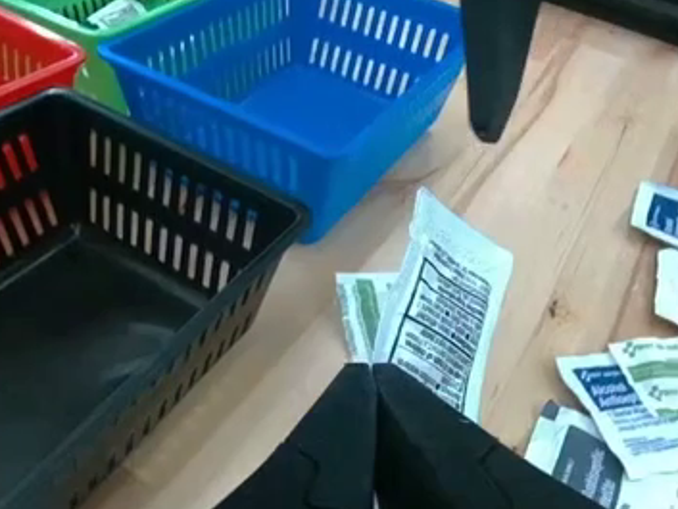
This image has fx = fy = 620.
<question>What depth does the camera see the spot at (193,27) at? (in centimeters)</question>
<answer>28.1</answer>
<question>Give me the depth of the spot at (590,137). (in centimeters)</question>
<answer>35.5</answer>
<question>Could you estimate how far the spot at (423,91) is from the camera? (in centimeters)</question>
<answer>25.3</answer>
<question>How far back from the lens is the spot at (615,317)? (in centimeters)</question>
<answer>25.2</answer>
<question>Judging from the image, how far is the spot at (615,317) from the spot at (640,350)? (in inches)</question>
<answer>0.7</answer>
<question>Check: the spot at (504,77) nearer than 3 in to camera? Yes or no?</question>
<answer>no</answer>
